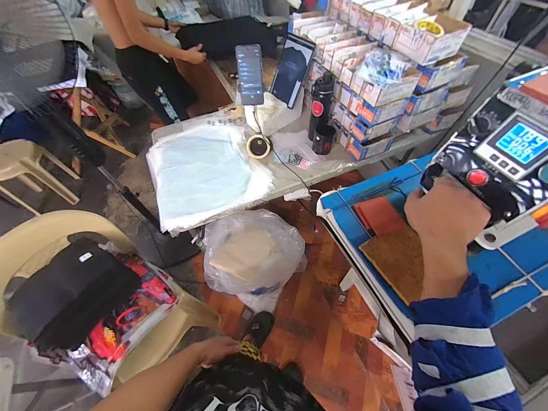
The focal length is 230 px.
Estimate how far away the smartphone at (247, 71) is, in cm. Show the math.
Edge pixels: (247, 44), (252, 106)
True size across the view ≈ 19.9 cm
Size in the image = √((252 − 247)² + (106 − 44)²) = 62 px
Distance = focal length × true size ÷ size in the image = 230 × 19.9 ÷ 62 = 73.8 cm
